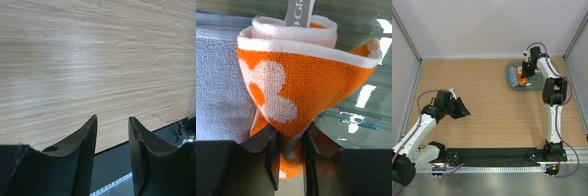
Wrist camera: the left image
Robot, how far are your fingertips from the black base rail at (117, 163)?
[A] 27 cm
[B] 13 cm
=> [A]
